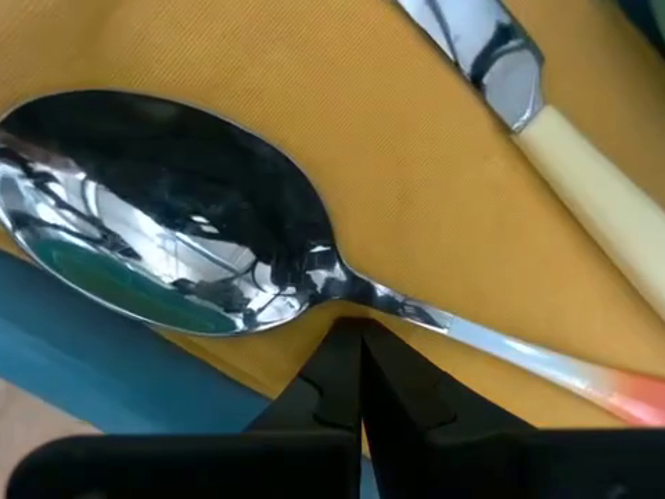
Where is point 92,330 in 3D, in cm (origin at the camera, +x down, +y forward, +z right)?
(1.7, 9.0, -5.0)

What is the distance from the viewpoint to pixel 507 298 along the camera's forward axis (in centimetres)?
11.2

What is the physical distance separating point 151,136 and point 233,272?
3.0cm

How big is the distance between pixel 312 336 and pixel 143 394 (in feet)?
0.128

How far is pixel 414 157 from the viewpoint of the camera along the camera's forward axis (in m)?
0.099

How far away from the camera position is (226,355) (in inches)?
3.89

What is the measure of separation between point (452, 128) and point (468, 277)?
0.115 ft

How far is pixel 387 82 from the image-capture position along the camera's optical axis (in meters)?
0.095

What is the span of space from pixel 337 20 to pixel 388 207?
0.039 meters

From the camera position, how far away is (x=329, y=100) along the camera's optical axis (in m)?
0.093

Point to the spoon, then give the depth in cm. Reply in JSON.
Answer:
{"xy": [162, 215], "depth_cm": 8.6}

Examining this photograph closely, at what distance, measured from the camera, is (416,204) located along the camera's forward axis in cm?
10.1

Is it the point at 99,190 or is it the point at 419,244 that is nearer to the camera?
the point at 99,190

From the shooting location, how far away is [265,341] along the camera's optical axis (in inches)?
3.94

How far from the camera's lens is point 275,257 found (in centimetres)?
9.2

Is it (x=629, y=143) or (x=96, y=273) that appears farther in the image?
(x=629, y=143)

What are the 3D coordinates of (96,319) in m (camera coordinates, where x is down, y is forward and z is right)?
(0.015, 0.090, -0.049)
